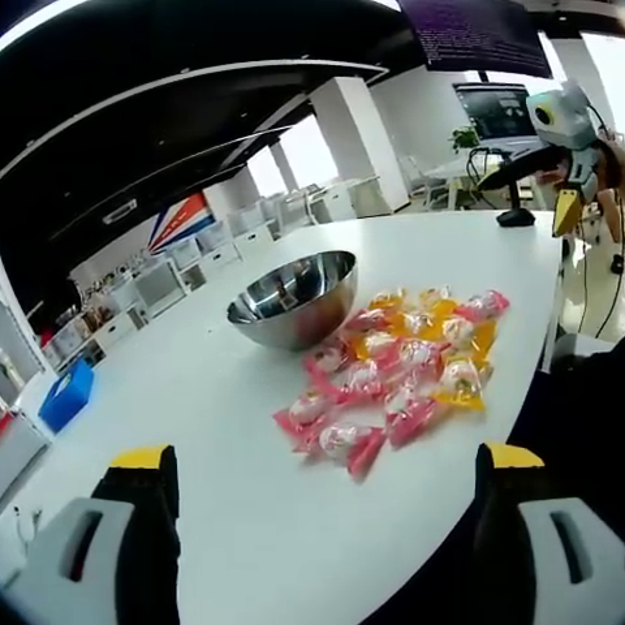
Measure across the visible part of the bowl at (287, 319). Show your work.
Physical size ≈ 15.3 cm
Edge pixels: (243, 332), (355, 276)
Apparent size = √((355 − 243)² + (332 − 276)²) = 125 px
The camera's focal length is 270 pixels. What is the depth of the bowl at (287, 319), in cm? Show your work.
Depth = focal length × physical size ÷ apparent size = 270 × 15.3 ÷ 125 = 33.0 cm
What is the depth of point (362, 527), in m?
0.156
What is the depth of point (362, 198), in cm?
374.7
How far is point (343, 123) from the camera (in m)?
3.495
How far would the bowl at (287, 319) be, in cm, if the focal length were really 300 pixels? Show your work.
Depth = focal length × physical size ÷ apparent size = 300 × 15.3 ÷ 125 = 36.7 cm
